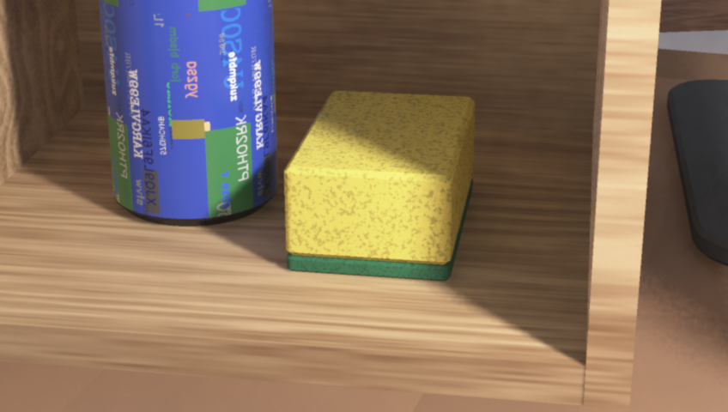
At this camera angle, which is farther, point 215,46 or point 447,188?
point 215,46

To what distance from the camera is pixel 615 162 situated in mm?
419

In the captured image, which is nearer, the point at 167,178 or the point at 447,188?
the point at 447,188

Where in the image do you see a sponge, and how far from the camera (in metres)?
(381,186), 0.492 metres

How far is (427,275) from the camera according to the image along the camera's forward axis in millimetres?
502

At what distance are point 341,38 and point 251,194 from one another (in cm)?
12.8

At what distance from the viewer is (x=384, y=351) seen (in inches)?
17.93

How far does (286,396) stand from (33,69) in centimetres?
23.4

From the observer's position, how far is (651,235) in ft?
1.888

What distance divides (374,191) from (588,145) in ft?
0.560

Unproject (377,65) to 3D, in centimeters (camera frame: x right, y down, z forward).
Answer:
(0.6, -6.5, 65.3)

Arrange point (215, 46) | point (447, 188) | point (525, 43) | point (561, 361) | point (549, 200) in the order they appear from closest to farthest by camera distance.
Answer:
point (561, 361) < point (447, 188) < point (215, 46) < point (549, 200) < point (525, 43)

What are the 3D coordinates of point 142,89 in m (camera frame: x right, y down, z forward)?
(-0.083, -0.043, 0.527)

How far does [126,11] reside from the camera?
0.518m

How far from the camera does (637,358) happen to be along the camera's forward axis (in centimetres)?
48.0

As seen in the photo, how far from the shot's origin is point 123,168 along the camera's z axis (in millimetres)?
548

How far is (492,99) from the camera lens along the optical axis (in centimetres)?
65.1

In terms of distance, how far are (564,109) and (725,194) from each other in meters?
0.091
